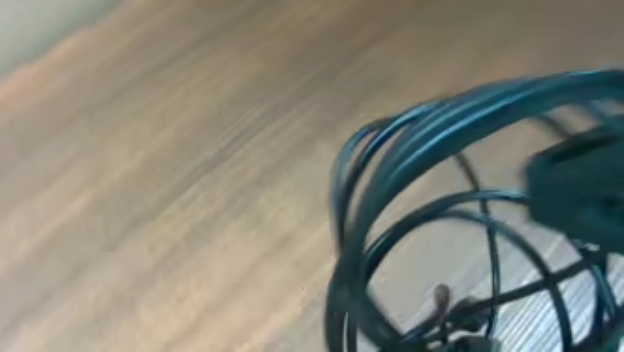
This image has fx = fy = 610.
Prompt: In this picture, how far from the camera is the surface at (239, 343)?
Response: approximately 47.4 cm

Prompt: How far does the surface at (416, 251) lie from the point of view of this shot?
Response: approximately 51.6 cm

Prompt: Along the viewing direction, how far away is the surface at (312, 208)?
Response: approximately 53.8 cm

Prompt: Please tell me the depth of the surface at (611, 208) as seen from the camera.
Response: approximately 15.5 cm

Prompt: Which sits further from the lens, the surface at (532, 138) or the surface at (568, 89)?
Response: the surface at (532, 138)

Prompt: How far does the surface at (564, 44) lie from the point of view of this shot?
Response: approximately 64.3 cm

